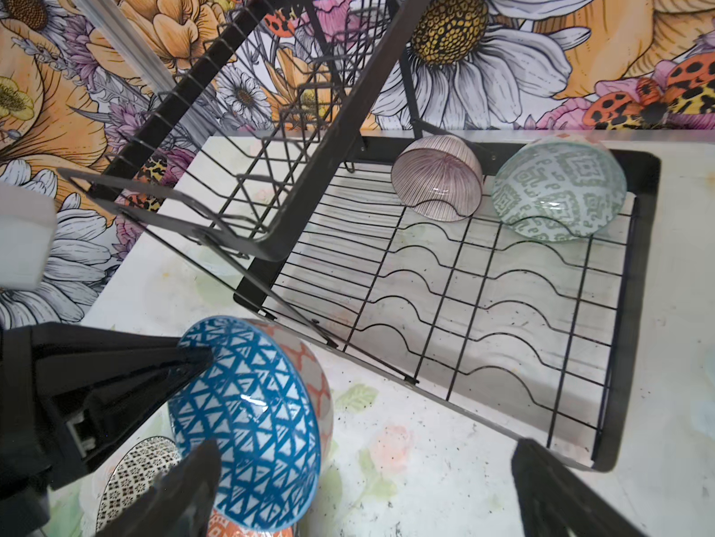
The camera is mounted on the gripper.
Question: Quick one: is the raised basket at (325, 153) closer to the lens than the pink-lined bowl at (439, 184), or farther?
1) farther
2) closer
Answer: 2

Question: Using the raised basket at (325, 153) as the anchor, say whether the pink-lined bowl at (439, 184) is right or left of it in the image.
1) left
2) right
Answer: 2

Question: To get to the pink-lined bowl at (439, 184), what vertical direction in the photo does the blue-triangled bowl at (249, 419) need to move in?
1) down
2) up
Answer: 2

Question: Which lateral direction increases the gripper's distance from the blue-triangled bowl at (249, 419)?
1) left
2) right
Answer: 2

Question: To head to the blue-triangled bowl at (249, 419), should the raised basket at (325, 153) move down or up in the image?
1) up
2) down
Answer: 2

